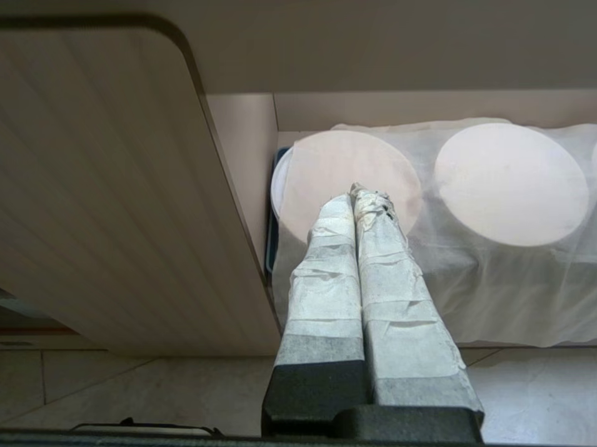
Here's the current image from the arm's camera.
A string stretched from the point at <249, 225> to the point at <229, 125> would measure one hundred forty millimetres.
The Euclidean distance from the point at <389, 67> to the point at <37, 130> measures two hundred eighty-six millimetres.
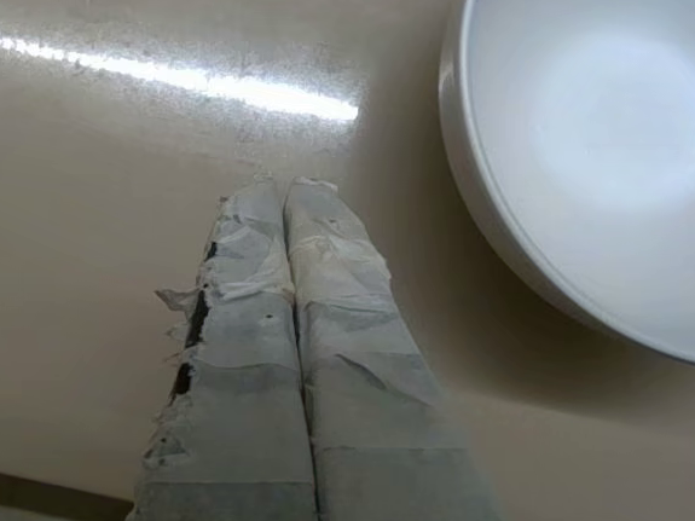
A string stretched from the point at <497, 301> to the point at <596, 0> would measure seventy-nine millimetres.
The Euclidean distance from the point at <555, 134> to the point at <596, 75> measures eighteen millimetres.
